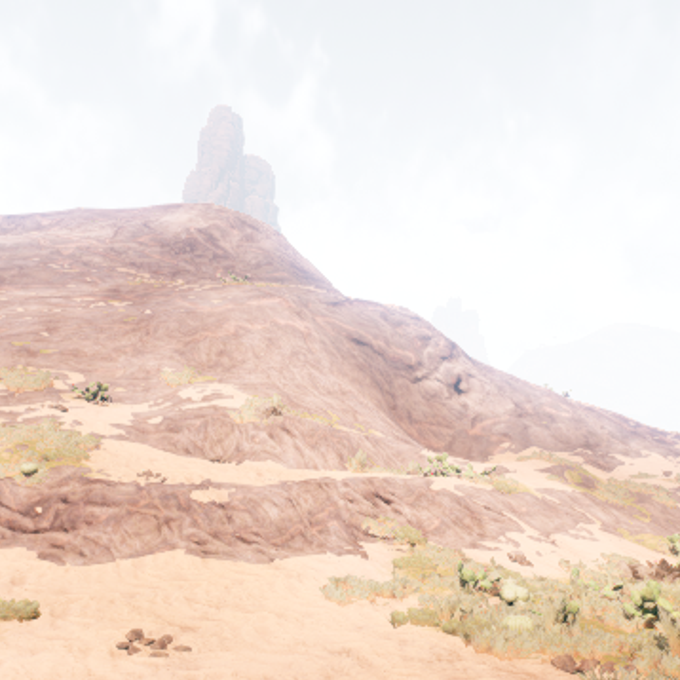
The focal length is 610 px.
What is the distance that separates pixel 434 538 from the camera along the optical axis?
1045 cm

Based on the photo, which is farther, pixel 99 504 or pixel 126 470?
pixel 126 470

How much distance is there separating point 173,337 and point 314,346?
482 cm

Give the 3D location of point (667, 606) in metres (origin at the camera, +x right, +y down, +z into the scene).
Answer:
(3.49, 2.85, 6.21)

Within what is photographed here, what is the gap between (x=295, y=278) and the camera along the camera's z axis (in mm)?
37358

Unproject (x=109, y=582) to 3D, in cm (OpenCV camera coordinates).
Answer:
(-273, 290, 714)

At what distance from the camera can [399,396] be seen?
2264 cm

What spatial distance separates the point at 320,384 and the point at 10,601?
13290 millimetres

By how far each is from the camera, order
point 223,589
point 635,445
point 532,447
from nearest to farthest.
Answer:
1. point 223,589
2. point 532,447
3. point 635,445

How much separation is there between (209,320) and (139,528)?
1208 cm

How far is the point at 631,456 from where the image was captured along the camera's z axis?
22745mm

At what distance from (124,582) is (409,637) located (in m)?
3.57

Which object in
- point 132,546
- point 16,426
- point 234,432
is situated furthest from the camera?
point 234,432

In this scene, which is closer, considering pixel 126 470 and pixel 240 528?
pixel 240 528

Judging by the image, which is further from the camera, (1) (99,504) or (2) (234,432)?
(2) (234,432)

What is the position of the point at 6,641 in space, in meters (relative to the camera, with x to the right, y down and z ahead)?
(-2.75, 2.50, 4.97)

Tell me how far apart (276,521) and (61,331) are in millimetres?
11801

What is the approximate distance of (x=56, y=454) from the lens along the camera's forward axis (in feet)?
32.7

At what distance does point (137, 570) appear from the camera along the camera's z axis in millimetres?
7646

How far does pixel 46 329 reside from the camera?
61.0 feet

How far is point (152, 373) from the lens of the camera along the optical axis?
16595 millimetres

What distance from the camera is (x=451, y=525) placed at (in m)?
11.0

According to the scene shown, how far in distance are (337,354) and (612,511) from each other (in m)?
10.3
